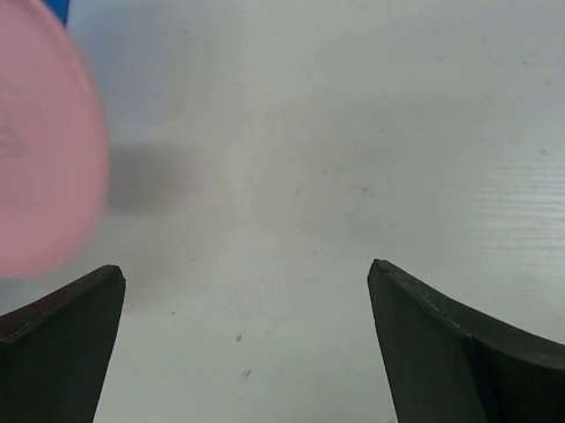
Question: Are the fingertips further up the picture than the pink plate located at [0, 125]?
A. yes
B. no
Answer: B

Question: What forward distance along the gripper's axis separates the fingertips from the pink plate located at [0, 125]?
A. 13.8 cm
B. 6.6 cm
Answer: A

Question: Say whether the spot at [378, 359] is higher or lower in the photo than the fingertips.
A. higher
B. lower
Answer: B

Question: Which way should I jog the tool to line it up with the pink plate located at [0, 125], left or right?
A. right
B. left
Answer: B

